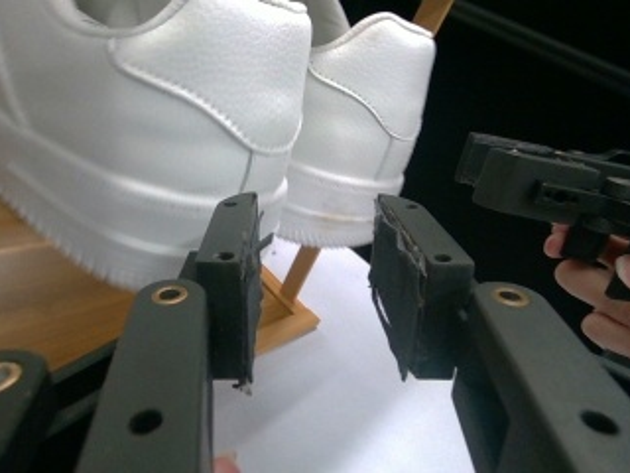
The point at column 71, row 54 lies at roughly 0.122 m from the camera.
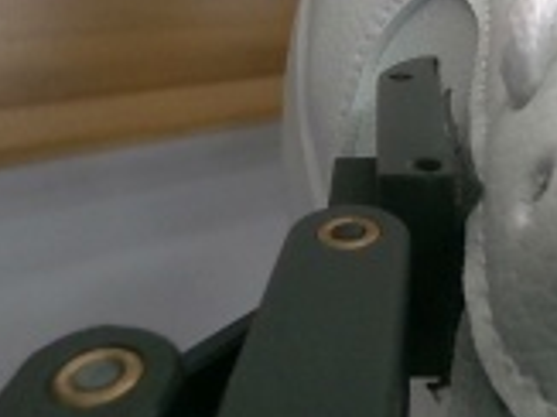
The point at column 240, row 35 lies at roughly 0.377 m from the camera.
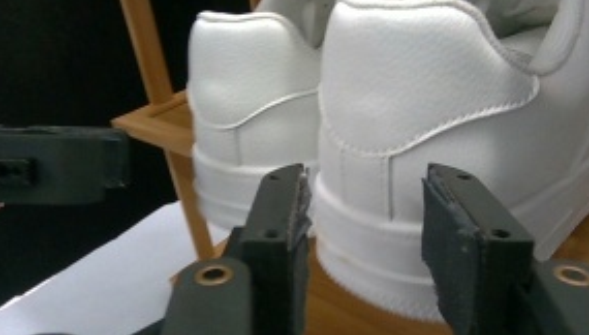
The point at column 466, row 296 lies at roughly 0.075 m from the camera.
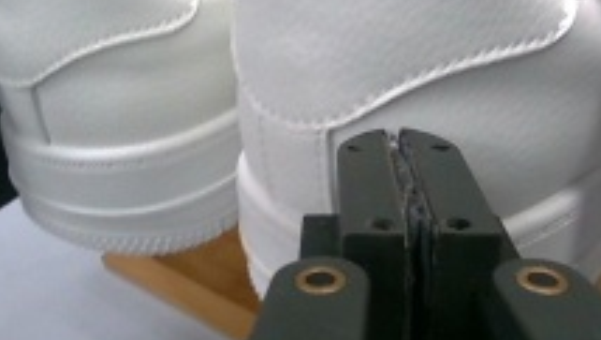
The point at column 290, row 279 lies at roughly 0.069 m from the camera.
